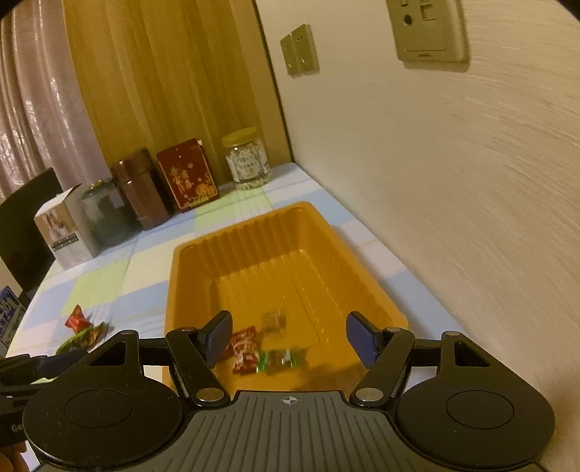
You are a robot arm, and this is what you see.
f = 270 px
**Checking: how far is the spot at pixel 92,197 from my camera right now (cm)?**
Around 54.0 centimeters.

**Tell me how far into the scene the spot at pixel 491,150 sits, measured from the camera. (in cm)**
Somewhere near 14.6 centimeters.

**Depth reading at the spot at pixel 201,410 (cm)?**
Looks like 5.1 centimeters.

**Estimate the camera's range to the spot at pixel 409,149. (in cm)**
About 24.9 centimeters from the camera.

